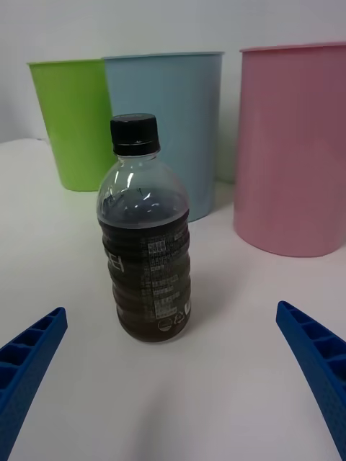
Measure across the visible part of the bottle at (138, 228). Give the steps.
Real span ~ 6.2 cm
Edges: (102, 229), (188, 227)
Span in the image = sqrt((188 - 102)**2 + (229 - 227)**2) = 86 px
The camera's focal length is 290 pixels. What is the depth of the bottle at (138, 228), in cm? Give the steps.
Depth = focal length * real span / span in the image = 290 * 6.2 / 86 = 20.9 cm
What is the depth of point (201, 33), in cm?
45.1
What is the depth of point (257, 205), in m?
0.340
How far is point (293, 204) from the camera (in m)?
0.313
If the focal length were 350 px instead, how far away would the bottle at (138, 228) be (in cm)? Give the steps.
Depth = focal length * real span / span in the image = 350 * 6.2 / 86 = 25.2 cm
